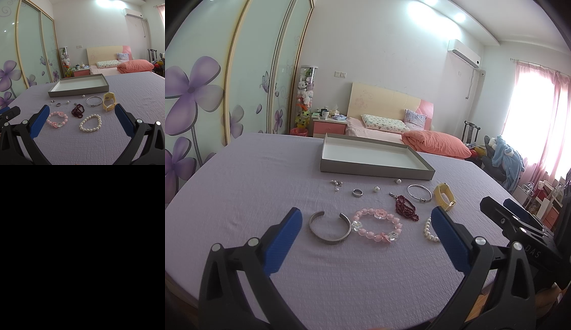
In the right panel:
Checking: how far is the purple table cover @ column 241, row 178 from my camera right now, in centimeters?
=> 26.7 centimeters
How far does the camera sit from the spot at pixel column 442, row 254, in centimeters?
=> 21.3 centimeters
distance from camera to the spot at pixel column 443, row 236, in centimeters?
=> 8.6 centimeters
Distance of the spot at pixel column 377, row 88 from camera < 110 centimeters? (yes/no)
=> no
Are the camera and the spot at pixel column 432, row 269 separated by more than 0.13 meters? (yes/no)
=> yes
